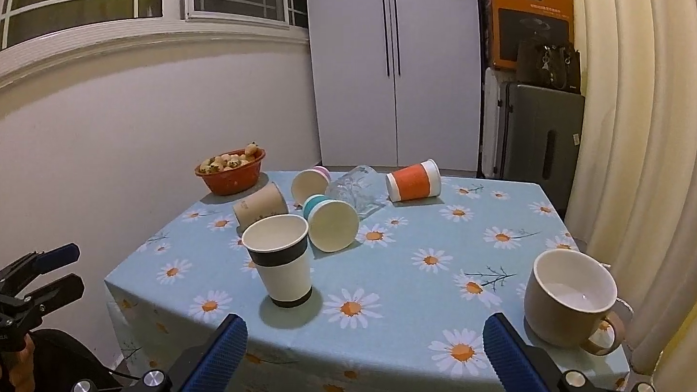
In camera coordinates, the blue daisy cloth near x=415, y=292 has a depth of 34.3 cm.
For the orange-banded cup near x=413, y=182, the width is 6.5 cm.
When the teal-banded cup near x=329, y=221 and the tan paper cup near x=259, y=206 are compared by camera distance, the farther is the tan paper cup.
